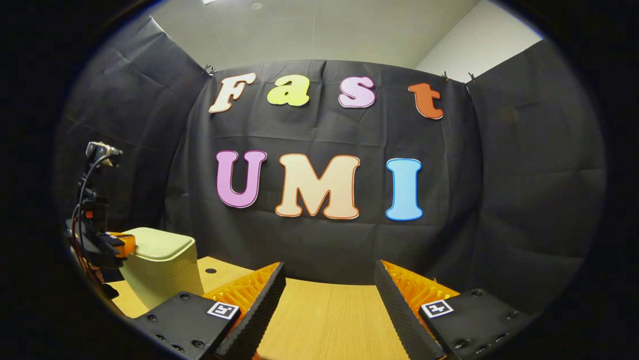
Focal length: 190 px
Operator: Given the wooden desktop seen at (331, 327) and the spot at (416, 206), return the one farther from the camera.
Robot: My answer is the spot at (416, 206).
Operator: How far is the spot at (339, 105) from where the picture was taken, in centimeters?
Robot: Estimated at 85.6 centimeters.
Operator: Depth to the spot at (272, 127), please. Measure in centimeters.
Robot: I'd say 86.0 centimeters.
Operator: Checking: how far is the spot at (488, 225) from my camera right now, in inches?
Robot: It's 23.0 inches away.
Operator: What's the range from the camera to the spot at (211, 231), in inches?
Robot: 31.4 inches, roughly.
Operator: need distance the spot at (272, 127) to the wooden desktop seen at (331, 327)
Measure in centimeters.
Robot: I get 93.2 centimeters.
